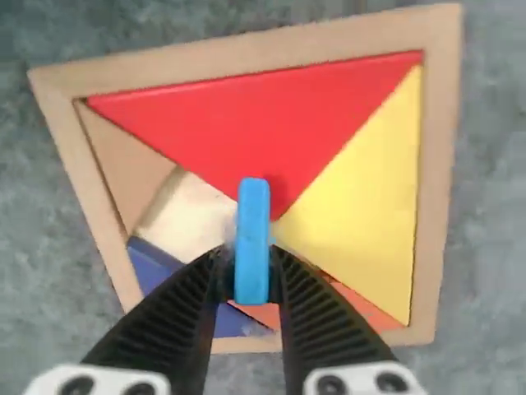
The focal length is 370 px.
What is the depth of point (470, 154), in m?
0.12
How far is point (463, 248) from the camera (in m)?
0.14
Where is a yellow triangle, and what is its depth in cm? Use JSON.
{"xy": [351, 224], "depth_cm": 12.5}
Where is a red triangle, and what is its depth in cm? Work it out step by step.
Position in the image: (274, 127)
Endpoints: (254, 74), (274, 219)
Size in the image = √((274 - 254)² + (219 - 74)²) = 146 px
Physical size ≈ 4.7 cm
Depth = focal length × physical size / size in the image = 370 × 4.7 / 146 = 11.9 cm
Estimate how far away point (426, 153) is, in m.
0.11
